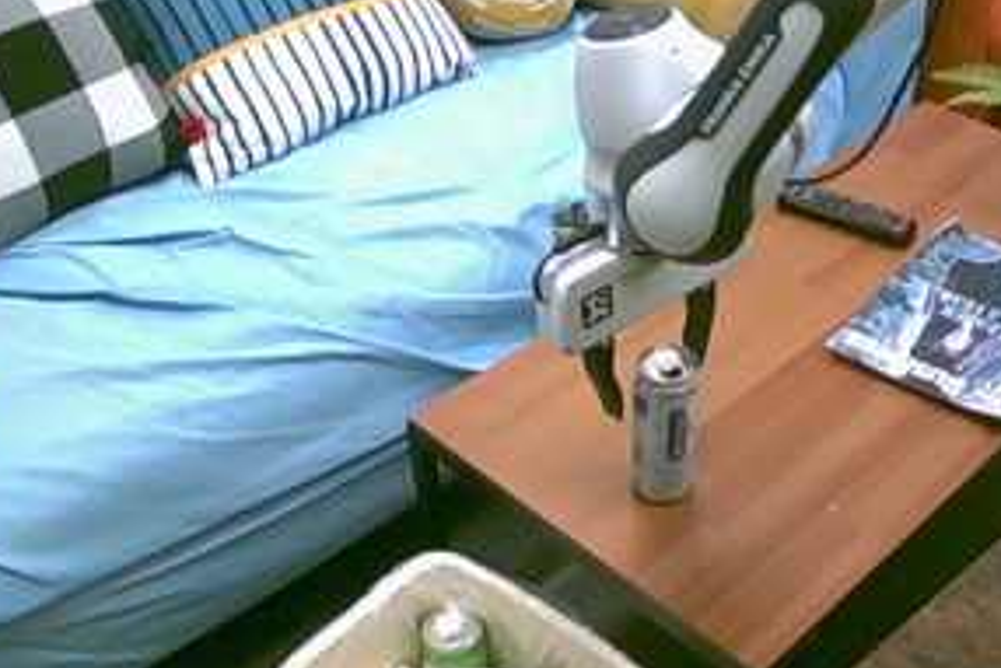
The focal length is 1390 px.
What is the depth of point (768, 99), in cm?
86.5
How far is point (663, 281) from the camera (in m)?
1.122
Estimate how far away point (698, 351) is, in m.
1.202
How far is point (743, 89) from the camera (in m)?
0.866
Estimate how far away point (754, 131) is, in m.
0.878
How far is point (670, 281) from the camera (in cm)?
112.7
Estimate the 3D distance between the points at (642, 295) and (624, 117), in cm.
17.2
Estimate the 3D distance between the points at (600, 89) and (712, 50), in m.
0.084
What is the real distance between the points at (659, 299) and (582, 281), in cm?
9.0
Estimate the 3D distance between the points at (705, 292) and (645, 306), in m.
0.074
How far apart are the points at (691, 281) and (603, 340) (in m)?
0.090
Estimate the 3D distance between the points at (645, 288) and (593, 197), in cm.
9.6
